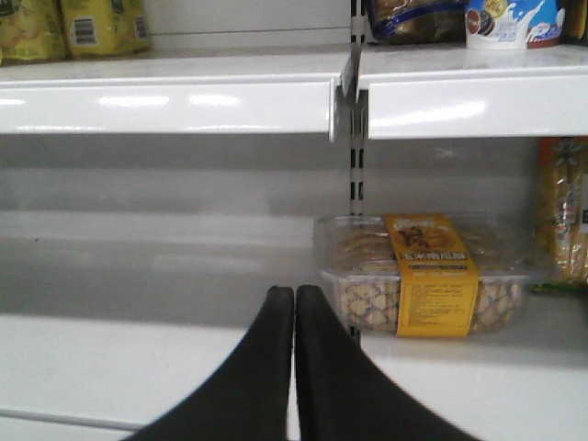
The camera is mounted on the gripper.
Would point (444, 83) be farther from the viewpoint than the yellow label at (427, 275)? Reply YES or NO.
NO
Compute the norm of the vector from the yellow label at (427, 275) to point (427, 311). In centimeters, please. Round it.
About 5 centimeters.
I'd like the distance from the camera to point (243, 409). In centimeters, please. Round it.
Point (243, 409) sits about 7 centimeters away.
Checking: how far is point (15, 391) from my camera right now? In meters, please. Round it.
0.45 meters, roughly.
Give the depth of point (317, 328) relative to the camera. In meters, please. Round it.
It's roughly 0.09 meters from the lens.
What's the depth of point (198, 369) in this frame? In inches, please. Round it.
I'd estimate 18 inches.
